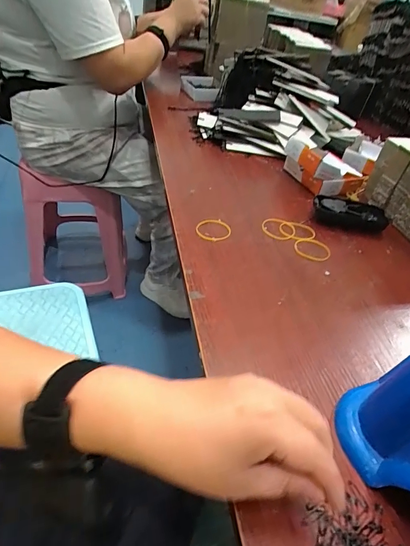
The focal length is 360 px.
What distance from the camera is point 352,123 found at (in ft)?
2.56

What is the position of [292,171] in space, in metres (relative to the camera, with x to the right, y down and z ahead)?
(0.158, -0.183, 0.653)

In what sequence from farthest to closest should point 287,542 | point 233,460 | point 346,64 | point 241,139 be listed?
1. point 346,64
2. point 241,139
3. point 287,542
4. point 233,460

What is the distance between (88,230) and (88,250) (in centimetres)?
9.7

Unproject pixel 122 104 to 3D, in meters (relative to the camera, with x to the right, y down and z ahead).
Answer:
(-0.211, -0.429, 0.924)

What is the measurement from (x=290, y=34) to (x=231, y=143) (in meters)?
0.87

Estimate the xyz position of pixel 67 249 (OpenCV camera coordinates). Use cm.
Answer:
(-62.2, -10.5, 164.1)

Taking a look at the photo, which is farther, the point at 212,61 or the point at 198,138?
the point at 212,61

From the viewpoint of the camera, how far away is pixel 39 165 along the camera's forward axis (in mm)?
1013

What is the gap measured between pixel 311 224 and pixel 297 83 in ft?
1.29

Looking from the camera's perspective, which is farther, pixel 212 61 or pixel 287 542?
pixel 212 61

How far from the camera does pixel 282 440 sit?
7.96 inches

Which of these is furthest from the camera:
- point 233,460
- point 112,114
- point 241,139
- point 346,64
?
point 346,64

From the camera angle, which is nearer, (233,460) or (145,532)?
(233,460)

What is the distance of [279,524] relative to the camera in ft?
0.80

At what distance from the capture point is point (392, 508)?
262mm

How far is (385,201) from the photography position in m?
0.60

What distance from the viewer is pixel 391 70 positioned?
958 millimetres

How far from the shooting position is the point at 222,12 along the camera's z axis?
933 millimetres

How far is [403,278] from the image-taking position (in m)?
0.48

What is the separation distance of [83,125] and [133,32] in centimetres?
26.1

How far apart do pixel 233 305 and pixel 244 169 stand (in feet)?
1.26

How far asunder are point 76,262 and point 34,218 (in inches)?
14.09
